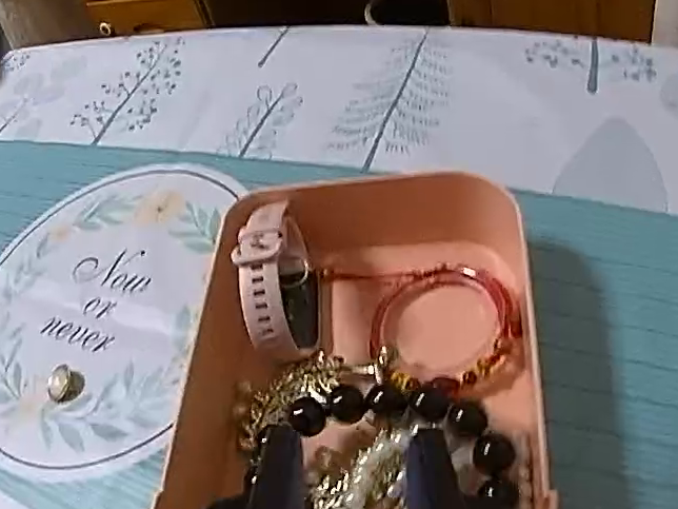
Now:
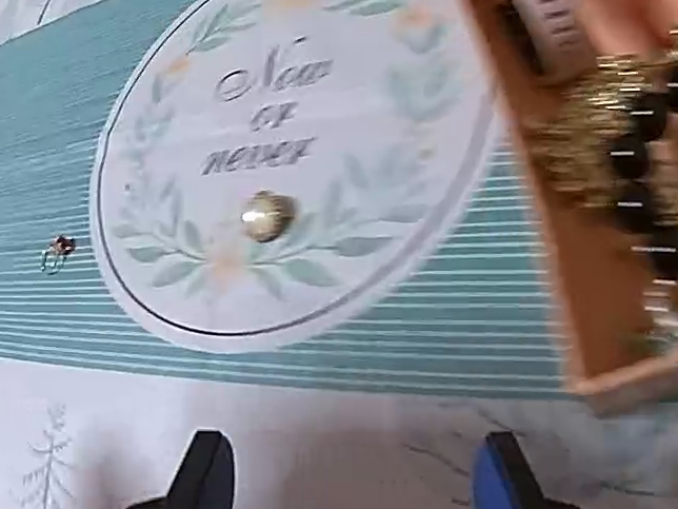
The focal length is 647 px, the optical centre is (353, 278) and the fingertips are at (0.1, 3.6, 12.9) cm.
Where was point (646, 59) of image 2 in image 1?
[349, 365]
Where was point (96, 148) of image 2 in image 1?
out of view
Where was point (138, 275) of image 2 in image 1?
out of view
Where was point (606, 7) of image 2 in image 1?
[356, 306]
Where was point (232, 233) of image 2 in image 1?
[39, 386]
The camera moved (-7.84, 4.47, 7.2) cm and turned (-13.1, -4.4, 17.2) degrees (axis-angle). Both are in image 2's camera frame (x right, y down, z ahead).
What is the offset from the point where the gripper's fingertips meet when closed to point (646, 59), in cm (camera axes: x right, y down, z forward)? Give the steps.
In image 1: (349, 365)
Lens distortion: too large to triangulate
Estimated depth: about 19.5 cm
Right of the camera: about 10.0 cm
Down from the camera: about -7.5 cm
From the fingertips = (right, down, depth) - fingertips = (10.0, -7.5, 19.5) - (0.1, 3.6, 12.9) = (9.9, -11.1, 6.6) cm
If I closed now, would that point be between the fingertips? no
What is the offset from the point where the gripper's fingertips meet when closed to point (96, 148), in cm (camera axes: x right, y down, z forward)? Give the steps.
In image 1: out of view, so can't triangulate
Estimated depth: about 31.1 cm
Right of the camera: about -13.3 cm
Down from the camera: about -6.8 cm
From the fingertips = (right, down, depth) - fingertips = (-13.3, -6.8, 31.1) - (0.1, 3.6, 12.9) = (-13.4, -10.4, 18.2) cm
If I closed now, would that point be between the fingertips? no
